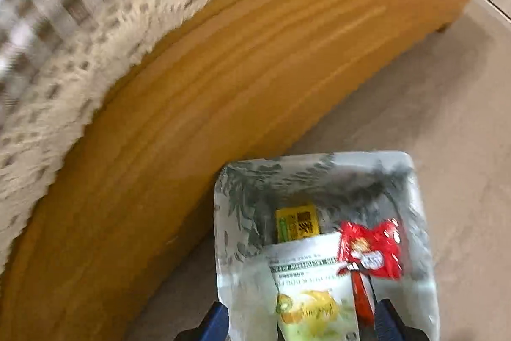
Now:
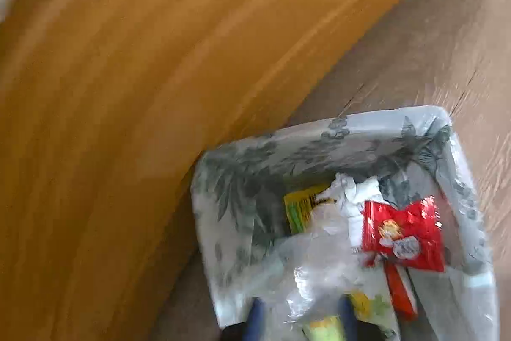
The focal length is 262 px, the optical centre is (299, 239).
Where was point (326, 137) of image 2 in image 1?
[318, 167]
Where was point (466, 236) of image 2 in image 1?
[414, 251]
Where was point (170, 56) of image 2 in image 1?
[226, 98]
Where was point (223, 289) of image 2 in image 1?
[225, 267]
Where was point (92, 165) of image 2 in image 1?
[164, 156]
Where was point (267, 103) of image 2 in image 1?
[278, 134]
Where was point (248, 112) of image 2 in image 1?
[263, 138]
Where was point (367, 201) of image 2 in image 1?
[344, 222]
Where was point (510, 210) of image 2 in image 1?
[476, 246]
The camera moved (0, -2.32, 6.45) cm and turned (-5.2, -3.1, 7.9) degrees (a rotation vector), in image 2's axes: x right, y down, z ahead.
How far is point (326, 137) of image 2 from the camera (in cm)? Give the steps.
Same point in image 1: (318, 167)
Lens distortion: too large to triangulate
Depth by eye ≈ 16.6 cm
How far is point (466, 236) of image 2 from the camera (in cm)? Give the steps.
Same point in image 1: (414, 251)
Lens distortion: too large to triangulate
Depth by eye ≈ 16.8 cm
